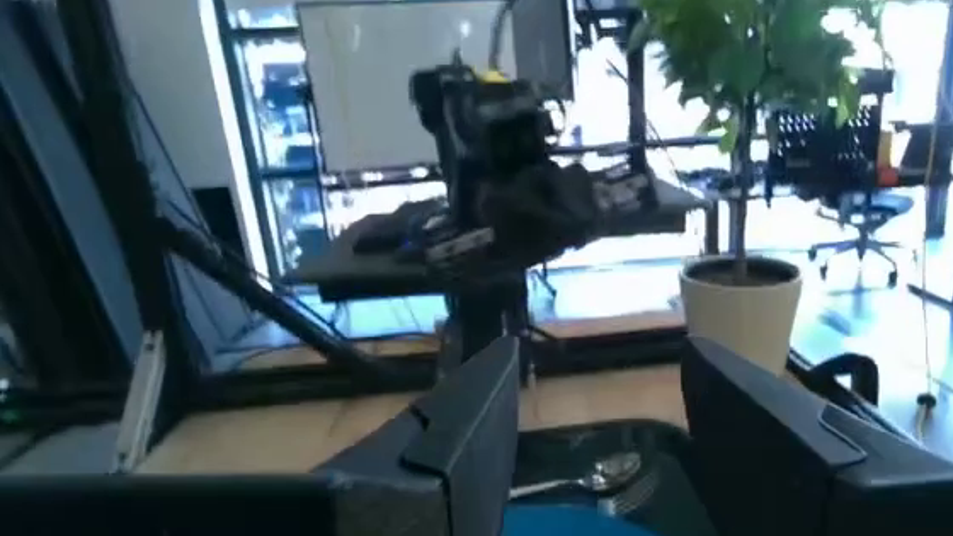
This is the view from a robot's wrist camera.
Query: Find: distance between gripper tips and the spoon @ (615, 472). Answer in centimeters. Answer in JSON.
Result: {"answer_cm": 41.6}
